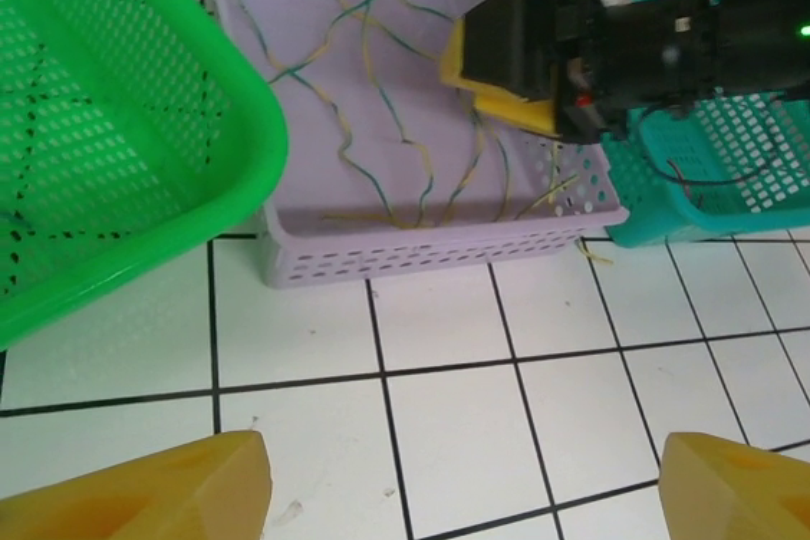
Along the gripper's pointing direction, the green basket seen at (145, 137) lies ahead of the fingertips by 28.6 cm.
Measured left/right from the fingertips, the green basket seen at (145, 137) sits 20.3 cm to the left.
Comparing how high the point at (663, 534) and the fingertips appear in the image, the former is lower.
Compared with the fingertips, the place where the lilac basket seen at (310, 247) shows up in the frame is higher.
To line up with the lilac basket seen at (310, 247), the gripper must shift left.
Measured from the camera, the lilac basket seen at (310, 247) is 29.3 cm away.
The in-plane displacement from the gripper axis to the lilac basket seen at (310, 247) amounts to 7.8 cm to the left and 5.6 cm down.
